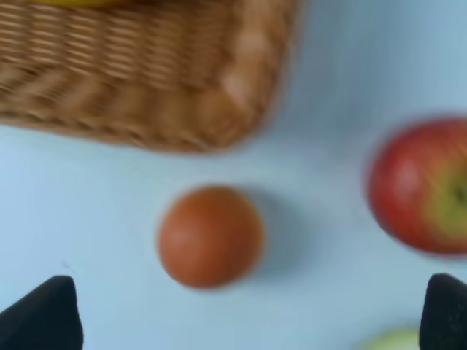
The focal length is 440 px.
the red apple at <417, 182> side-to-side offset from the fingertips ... right 8 cm
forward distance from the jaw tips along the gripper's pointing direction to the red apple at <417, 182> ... 10 cm
